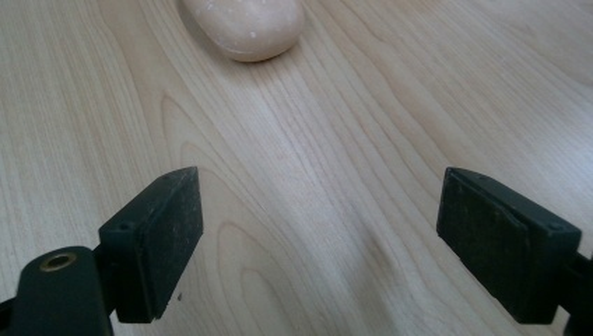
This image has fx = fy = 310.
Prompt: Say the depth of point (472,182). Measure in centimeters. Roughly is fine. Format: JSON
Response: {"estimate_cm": 8}

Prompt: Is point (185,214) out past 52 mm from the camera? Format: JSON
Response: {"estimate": true}

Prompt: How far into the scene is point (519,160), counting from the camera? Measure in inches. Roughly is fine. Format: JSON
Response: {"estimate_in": 6}

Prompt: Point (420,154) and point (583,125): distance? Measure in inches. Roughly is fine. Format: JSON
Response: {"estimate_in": 4}

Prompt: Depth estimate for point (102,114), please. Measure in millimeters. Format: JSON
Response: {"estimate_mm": 152}

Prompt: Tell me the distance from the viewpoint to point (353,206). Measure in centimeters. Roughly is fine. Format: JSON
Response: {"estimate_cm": 14}

